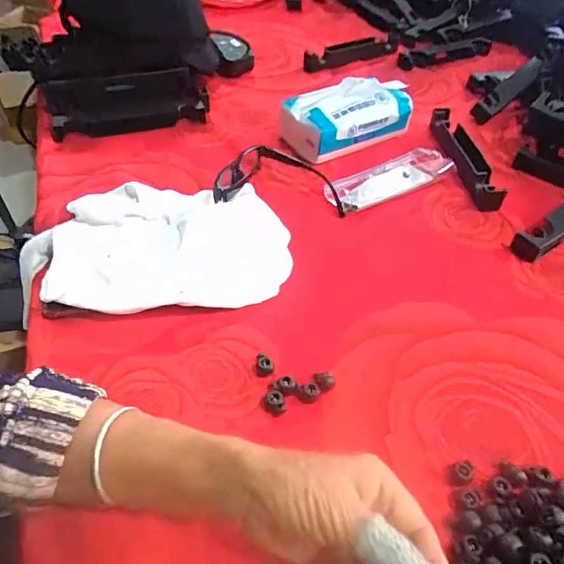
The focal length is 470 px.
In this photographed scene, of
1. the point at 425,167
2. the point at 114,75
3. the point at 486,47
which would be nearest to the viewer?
the point at 425,167

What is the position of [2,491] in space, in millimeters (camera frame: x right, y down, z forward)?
(-164, 123, 275)

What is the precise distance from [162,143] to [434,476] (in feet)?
1.641

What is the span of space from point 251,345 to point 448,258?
22.7cm

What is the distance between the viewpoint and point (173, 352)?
15.47 inches

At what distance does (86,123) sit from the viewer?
0.609 meters

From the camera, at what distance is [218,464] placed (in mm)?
265

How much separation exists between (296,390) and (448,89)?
0.580 meters

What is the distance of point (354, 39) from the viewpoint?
0.800m

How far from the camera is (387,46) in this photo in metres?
0.793

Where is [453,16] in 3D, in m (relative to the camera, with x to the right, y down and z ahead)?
(0.312, -0.485, 0.851)

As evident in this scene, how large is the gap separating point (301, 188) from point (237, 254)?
14.3 cm

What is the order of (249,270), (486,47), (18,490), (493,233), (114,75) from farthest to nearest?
(486,47) > (114,75) > (493,233) > (249,270) > (18,490)

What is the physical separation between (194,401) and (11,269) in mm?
669

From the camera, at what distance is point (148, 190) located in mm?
507

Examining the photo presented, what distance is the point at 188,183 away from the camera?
575 millimetres

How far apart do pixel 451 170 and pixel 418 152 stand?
47 millimetres

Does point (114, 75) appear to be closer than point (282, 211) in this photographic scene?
No

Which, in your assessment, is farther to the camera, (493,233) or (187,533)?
(493,233)

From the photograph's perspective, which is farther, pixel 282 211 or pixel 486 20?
pixel 486 20

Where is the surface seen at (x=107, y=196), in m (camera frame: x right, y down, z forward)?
(-0.183, -0.089, 0.488)

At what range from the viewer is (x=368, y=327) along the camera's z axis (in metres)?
0.418

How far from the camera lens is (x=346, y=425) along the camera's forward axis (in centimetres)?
36.2
